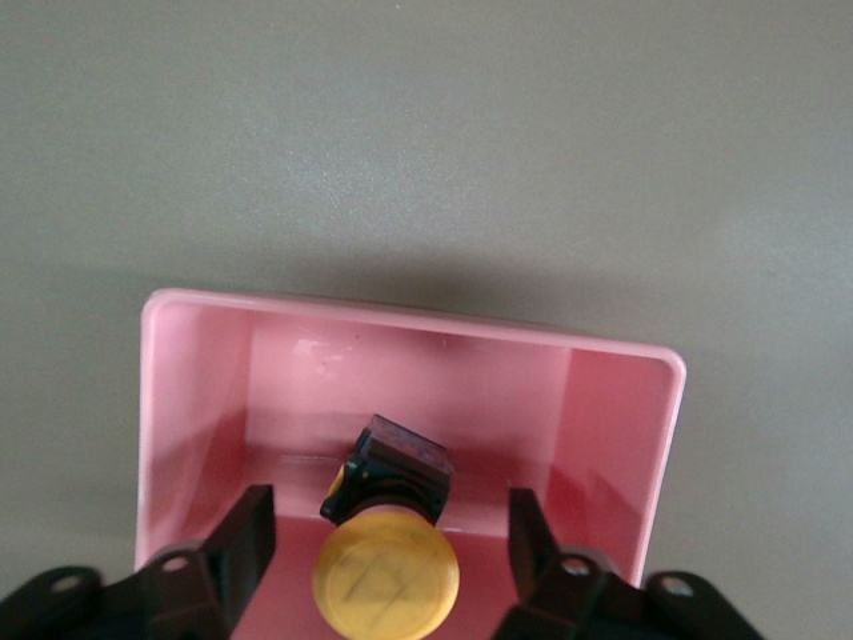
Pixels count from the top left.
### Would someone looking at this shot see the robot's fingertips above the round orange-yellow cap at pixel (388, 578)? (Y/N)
Y

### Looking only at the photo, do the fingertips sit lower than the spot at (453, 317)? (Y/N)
Y

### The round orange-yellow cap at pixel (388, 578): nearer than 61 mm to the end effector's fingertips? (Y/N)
Y

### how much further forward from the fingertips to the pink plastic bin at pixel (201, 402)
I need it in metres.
0.006 m

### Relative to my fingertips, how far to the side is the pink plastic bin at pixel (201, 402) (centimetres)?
6.2 cm to the left

